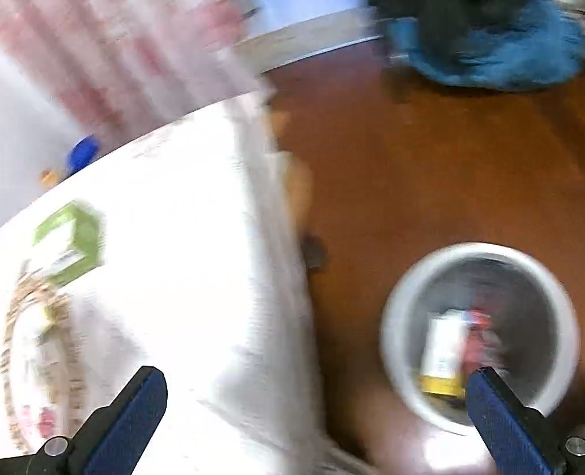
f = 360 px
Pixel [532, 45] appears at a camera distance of 68.4 centimeters.
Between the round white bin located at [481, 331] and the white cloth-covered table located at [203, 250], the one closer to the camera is the white cloth-covered table.
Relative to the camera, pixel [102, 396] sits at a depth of 31.1 centimeters.
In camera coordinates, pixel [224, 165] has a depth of 39.6 centimeters.
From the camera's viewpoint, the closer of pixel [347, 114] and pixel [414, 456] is pixel [414, 456].
